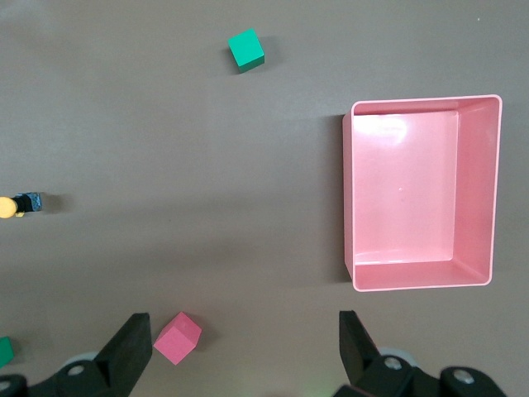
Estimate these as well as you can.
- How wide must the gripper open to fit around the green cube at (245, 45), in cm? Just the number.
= 5.0
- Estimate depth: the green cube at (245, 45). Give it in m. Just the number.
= 0.549
